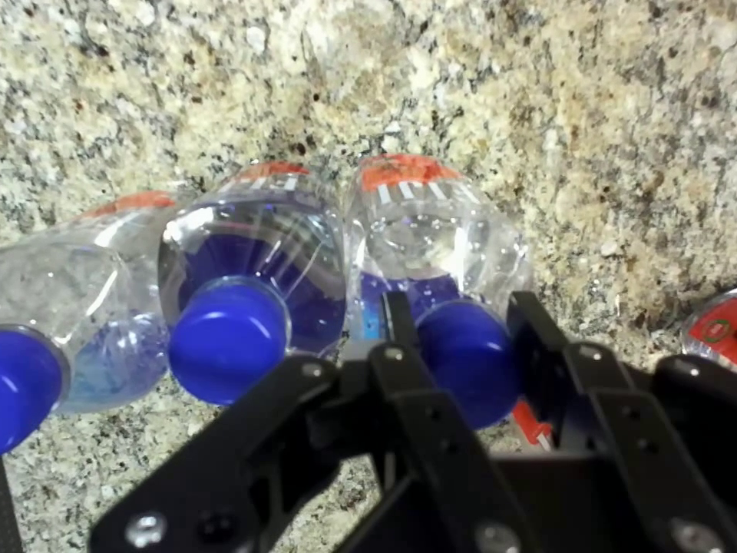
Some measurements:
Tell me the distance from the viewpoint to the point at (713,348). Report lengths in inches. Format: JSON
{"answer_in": 12.4}
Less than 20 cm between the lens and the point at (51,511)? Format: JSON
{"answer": false}
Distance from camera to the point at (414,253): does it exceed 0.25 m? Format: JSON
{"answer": false}
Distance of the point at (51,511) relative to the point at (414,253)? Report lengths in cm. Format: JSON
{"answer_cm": 32.8}
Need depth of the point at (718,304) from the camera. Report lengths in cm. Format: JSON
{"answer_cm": 33.4}
